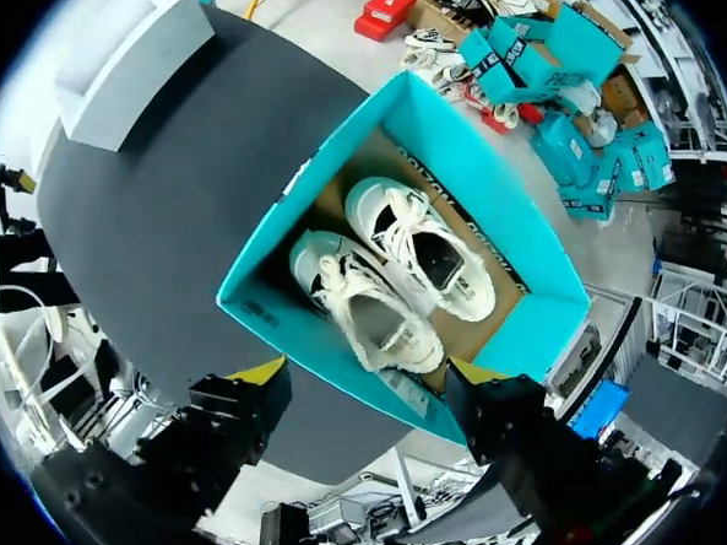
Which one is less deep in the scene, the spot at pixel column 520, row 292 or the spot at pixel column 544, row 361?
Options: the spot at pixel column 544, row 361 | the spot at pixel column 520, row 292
the spot at pixel column 544, row 361
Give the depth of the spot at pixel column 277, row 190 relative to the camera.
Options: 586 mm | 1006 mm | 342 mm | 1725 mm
342 mm
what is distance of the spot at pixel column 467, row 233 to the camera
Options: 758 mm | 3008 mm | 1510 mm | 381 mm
381 mm
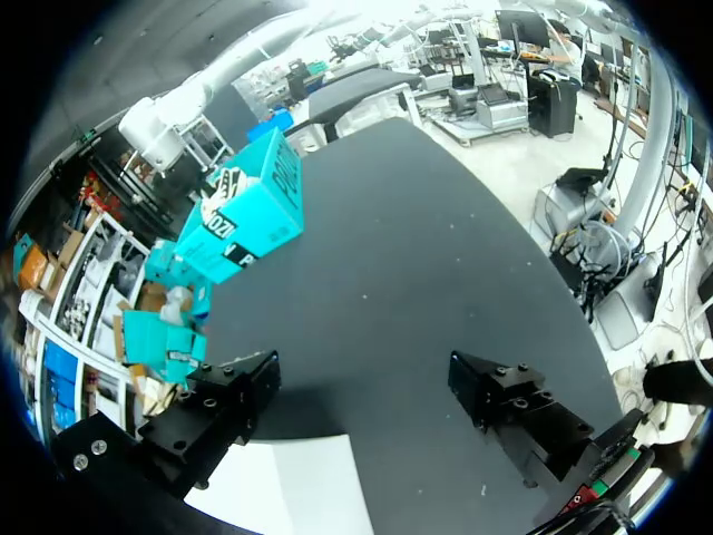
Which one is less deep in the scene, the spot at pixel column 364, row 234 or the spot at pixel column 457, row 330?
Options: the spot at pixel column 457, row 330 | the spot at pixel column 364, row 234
the spot at pixel column 457, row 330
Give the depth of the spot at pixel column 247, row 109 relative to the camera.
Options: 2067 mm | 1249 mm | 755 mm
1249 mm
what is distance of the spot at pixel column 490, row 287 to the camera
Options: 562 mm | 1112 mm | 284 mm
284 mm
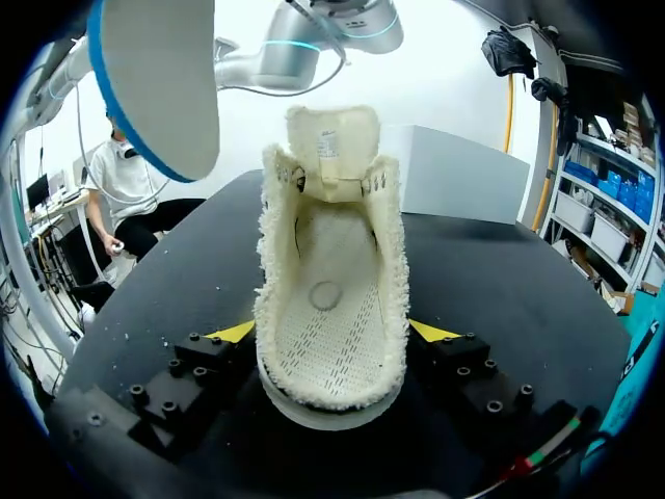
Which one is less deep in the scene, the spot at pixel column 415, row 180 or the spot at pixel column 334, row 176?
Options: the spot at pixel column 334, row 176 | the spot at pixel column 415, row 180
the spot at pixel column 334, row 176
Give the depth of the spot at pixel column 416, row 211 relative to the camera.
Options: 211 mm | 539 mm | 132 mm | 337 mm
337 mm
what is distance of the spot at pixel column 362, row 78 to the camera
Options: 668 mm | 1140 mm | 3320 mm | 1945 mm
1140 mm
